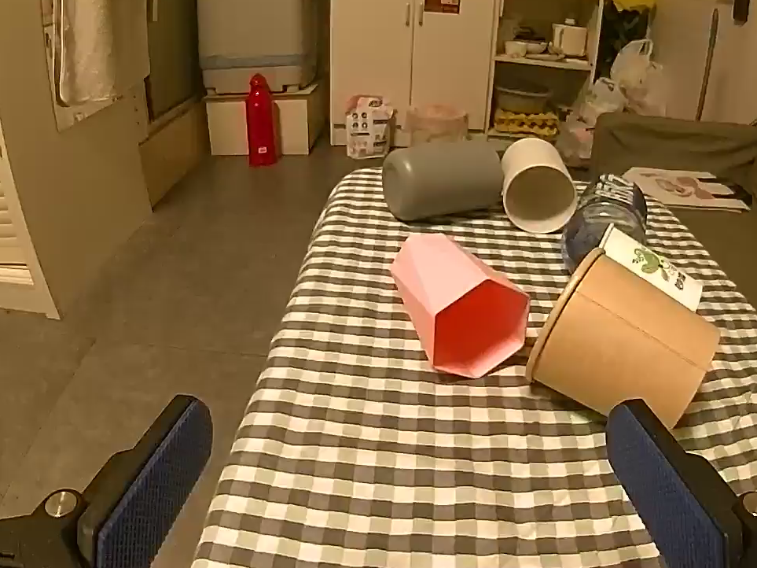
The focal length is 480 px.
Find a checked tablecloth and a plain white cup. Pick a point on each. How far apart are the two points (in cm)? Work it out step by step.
Checked tablecloth: pixel (426, 513), depth ≈ 20.6 cm
Plain white cup: pixel (536, 186), depth ≈ 46.0 cm
Offset across the image ≈ 22.6 cm
Depth offset = 46.0 − 20.6 = 25.4 cm
Straight-line distance = √(offset across the image² + depth offset²) = √(22.6² + 25.4²) = 34.0 cm
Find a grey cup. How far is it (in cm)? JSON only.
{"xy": [442, 178], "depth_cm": 43.5}
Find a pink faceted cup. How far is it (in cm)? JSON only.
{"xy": [461, 308], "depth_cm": 26.1}
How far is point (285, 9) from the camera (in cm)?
170.6
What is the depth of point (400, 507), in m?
0.209
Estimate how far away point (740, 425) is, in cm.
24.2
